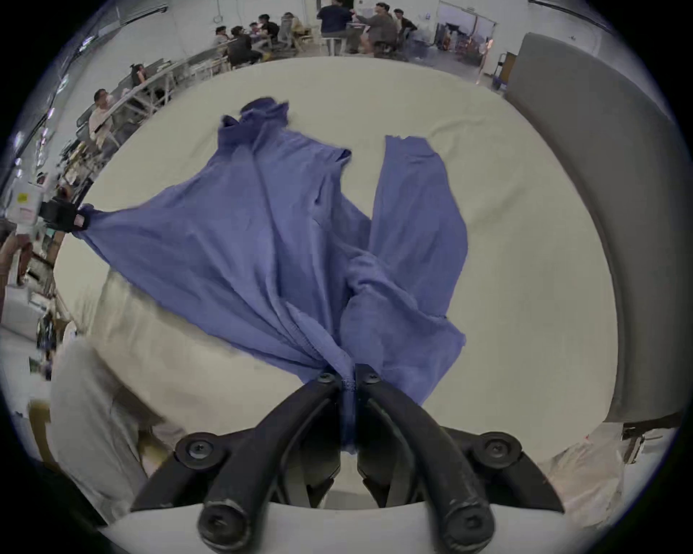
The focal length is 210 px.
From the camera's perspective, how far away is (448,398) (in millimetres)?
176

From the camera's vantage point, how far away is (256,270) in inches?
6.81

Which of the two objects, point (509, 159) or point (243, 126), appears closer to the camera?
point (243, 126)

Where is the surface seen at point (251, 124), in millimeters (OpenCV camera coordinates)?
(-137, -220, 221)

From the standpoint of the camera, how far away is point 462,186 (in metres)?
0.263

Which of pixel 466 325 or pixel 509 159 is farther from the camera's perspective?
pixel 509 159

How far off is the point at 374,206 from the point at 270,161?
0.461ft

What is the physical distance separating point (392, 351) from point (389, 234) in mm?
131

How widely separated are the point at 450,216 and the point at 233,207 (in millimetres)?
265

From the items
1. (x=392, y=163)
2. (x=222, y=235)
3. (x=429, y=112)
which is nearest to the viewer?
(x=222, y=235)

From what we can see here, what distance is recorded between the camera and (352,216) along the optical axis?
245mm

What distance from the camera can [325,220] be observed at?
0.227 m

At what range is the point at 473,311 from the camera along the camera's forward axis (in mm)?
202

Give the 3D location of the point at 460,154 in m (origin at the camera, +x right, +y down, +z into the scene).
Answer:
(0.209, -0.225, 0.296)

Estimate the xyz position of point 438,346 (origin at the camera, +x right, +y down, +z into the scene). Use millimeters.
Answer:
(96, 72, 193)

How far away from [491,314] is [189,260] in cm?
35.7

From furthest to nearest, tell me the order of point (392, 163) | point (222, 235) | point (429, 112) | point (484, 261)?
point (429, 112), point (392, 163), point (484, 261), point (222, 235)

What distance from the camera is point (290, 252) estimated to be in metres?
0.180

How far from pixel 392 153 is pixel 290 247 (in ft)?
0.760

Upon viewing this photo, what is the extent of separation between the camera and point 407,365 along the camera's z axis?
18.7 cm

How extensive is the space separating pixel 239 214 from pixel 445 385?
0.920 ft

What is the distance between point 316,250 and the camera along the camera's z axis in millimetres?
196

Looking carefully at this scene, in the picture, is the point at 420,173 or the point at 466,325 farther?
the point at 420,173
